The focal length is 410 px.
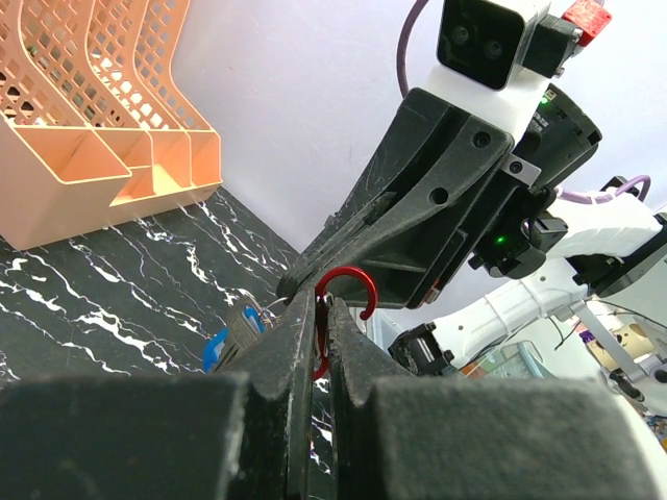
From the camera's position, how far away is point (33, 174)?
326 millimetres

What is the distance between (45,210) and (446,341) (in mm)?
473

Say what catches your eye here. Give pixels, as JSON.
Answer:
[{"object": "keyring", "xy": [344, 271]}, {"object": "blue key", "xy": [216, 349]}]

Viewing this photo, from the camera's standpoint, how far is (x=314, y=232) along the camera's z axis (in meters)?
0.79

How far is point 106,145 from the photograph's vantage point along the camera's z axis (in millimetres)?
398

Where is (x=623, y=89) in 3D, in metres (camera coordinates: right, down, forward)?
(0.459, -0.253, 0.621)

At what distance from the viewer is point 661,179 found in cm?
66.2

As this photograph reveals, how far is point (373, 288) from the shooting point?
0.17m

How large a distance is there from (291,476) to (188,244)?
510mm

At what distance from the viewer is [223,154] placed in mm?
737

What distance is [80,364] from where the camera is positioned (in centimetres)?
33.1

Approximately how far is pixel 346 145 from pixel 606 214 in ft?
1.40

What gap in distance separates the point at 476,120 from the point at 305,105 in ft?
1.80

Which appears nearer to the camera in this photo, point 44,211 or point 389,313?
point 44,211

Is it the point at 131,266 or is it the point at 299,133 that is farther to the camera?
the point at 299,133

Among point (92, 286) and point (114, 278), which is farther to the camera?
point (114, 278)

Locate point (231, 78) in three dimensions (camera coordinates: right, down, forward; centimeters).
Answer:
(-15.7, -29.1, 67.9)

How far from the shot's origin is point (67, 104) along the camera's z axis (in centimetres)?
39.4
